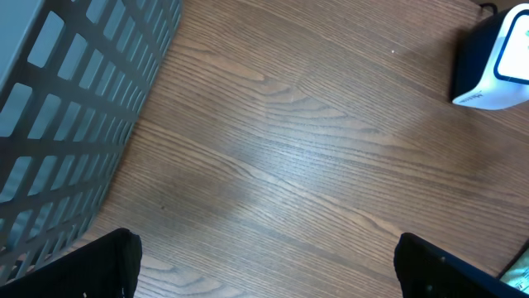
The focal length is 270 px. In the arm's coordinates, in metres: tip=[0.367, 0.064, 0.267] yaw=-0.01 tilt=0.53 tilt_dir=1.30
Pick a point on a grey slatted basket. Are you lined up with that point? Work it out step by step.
Grey slatted basket: pixel (83, 50)
Going straight down, the gripper lands at: (234, 184)
Error right in the picture ≈ -0.100 m
Error up in the picture ≈ 0.096 m
Picture right, in the arm's axes = (cos(yaw), sin(yaw)) = (cos(-0.01), sin(-0.01)) = (1.000, -0.010)
Picture up, in the arm's axes = (-sin(yaw), cos(yaw)) = (0.010, 1.000)
Move = error right × picture right + error up × picture up = -0.100 × (1.000, -0.010) + 0.096 × (0.010, 1.000) = (-0.099, 0.097) m
Goal = tip + move = (0.367, 0.064) + (-0.099, 0.097) = (0.268, 0.161) m
Length of the move = √((-0.099)² + 0.097²) = 0.139 m
Lined up (within 0.02 m)? 0.139 ≥ 0.02, so no
